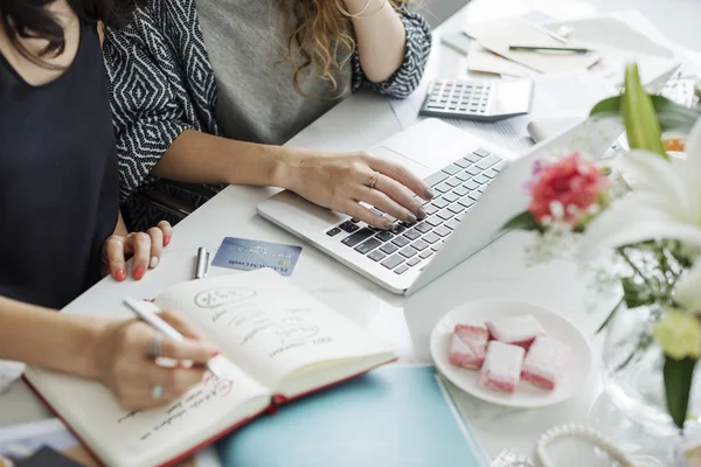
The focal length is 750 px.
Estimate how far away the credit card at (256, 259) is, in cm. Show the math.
Edges: (216, 251), (297, 261)
Physical size ≈ 10.0 cm
Apparent size = √((297 - 216)² + (261 - 251)²) = 82 px
Distance from the camera = focal length × physical size / apparent size = 750 × 10.0 / 82 = 91.5 cm
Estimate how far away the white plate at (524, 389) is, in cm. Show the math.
Edges: (432, 329), (586, 376)
Physical size ≈ 16.3 cm
Apparent size = √((586 - 432)² + (376 - 329)²) = 161 px
Distance from the camera = focal length × physical size / apparent size = 750 × 16.3 / 161 = 75.9 cm
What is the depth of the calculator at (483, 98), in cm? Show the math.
Edges: (423, 100), (532, 100)
Physical size ≈ 18.0 cm
Apparent size = 532 - 423 = 109 px
Distance from the camera = focal length × physical size / apparent size = 750 × 18.0 / 109 = 123.9 cm
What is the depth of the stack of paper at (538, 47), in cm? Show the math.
Edges: (477, 38), (599, 57)
Physical size ≈ 22.7 cm
Apparent size = √((599 - 477)² + (57 - 38)²) = 123 px
Distance from the camera = focal length × physical size / apparent size = 750 × 22.7 / 123 = 138.4 cm
